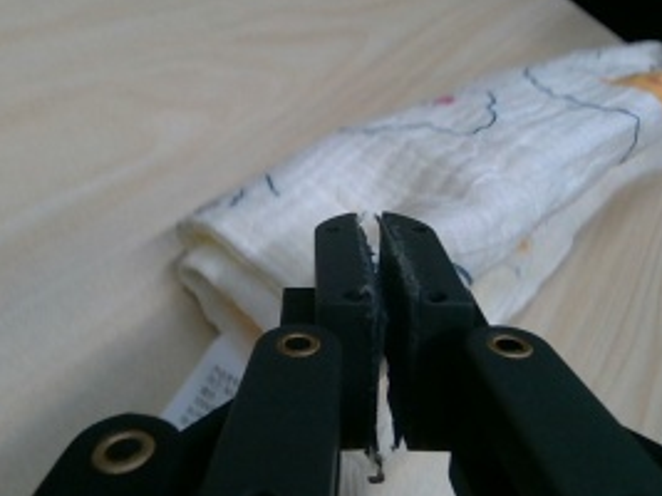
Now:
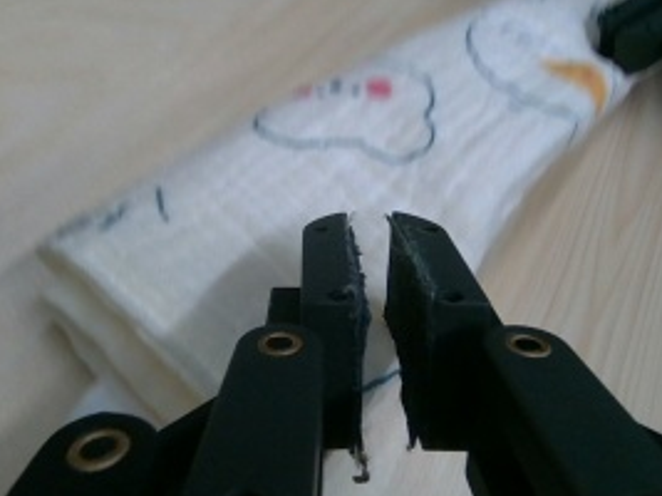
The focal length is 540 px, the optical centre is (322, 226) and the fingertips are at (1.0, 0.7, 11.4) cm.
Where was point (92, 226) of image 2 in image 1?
[223, 204]
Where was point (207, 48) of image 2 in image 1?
[310, 89]
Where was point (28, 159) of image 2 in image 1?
[169, 166]
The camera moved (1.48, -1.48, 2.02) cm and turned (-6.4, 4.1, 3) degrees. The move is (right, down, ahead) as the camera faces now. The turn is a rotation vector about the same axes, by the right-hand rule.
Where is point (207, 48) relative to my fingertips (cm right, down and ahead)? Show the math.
Same point in image 1: (310, 89)
Lens distortion: small
With the camera's turn undone = (310, 89) rotated by (6.4, -4.1, -3) degrees = (261, 24)
Parallax in x = 261 - 207 = 54 px
Pixels from centre = 261 - 322 = -61 px
Depth = (focal length * move right - pixels from centre * move ahead) / parallax = (540 * 1.48 - (-61) * 2.02) / 54 = (799.2 - (-123.22)) / 54 = 922.42 / 54 = 17.1 cm
Right of the camera = (x - centre x) * depth / focal length = (207 - 322) * 17.1 / 540 = -3.6 cm
Down from the camera = (y - centre y) * depth / focal length = (48 - 226) * 17.1 / 540 = -5.6 cm
From the fingertips = (right, down, depth) - fingertips = (-3.6, -5.6, 17.1) - (1.0, 0.7, 11.4) = (-4.6, -6.3, 5.7) cm
Between the fingers? no
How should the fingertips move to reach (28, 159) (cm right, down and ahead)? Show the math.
Same point in image 1: (169, 166)
Lens distortion: small
With the camera's turn undone = (169, 166) rotated by (6.4, -4.1, -3) degrees = (118, 111)
Parallax in x = 118 - 28 = 90 px
Pixels from centre = 118 - 322 = -204 px
Depth = (focal length * move right - pixels from centre * move ahead) / parallax = (540 * 1.48 - (-204) * 2.02) / 90 = (799.2 - (-412.08)) / 90 = 1211.28 / 90 = 13.5 cm
Right of the camera = (x - centre x) * depth / focal length = (28 - 322) * 13.5 / 540 = -7.3 cm
Down from the camera = (y - centre y) * depth / focal length = (159 - 226) * 13.5 / 540 = -1.7 cm
From the fingertips = (right, down, depth) - fingertips = (-7.3, -1.7, 13.5) - (1.0, 0.7, 11.4) = (-8.3, -2.4, 2.1) cm
Between the fingers? no
